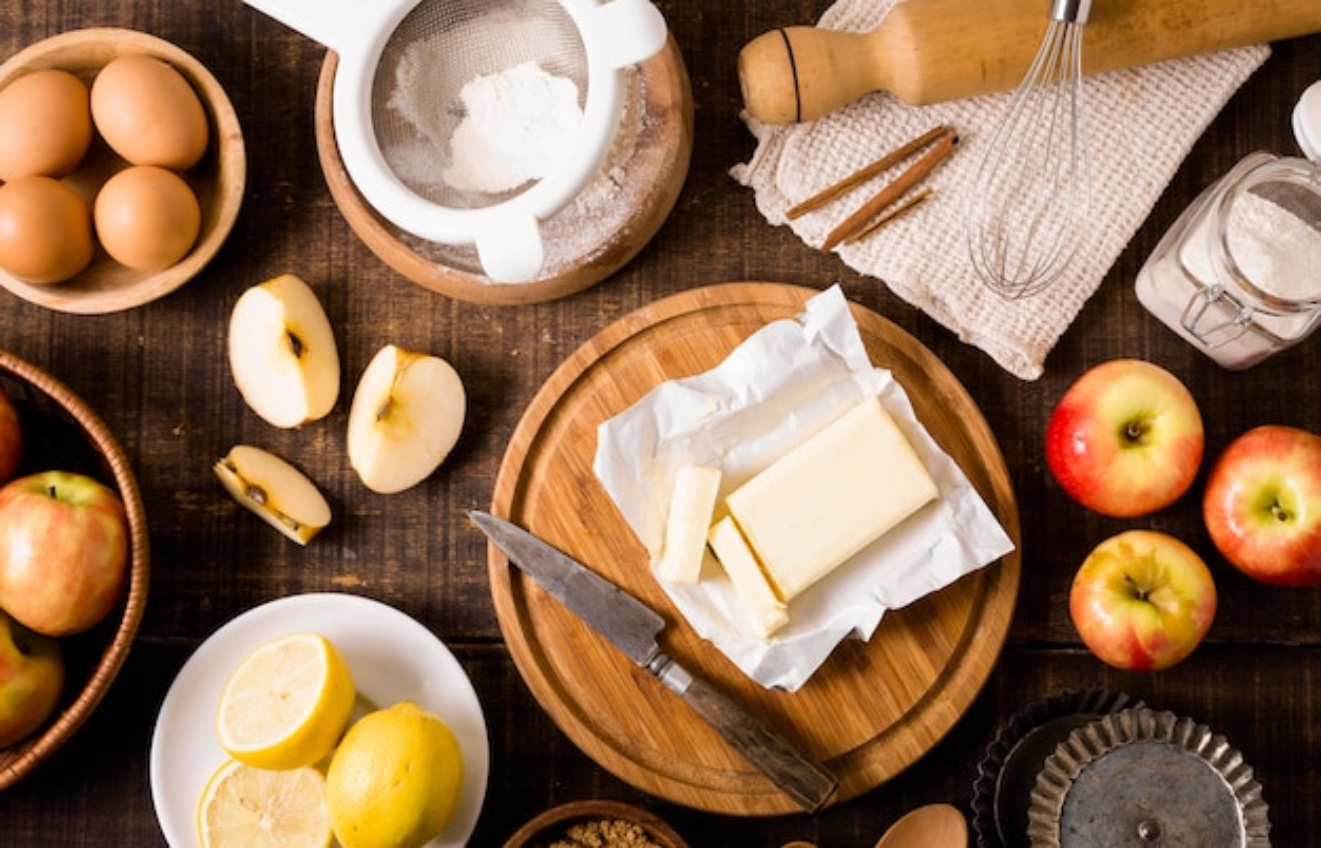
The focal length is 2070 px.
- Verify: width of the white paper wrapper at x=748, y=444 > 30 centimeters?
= No
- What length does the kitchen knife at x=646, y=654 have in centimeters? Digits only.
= 20.9
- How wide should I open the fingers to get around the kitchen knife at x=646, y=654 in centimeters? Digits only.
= 2.4
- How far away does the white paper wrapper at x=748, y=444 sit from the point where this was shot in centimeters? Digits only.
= 95.8
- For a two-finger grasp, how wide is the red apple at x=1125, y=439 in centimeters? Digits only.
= 7.2
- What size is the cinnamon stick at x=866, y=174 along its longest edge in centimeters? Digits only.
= 8.7
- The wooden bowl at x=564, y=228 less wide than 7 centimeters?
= No
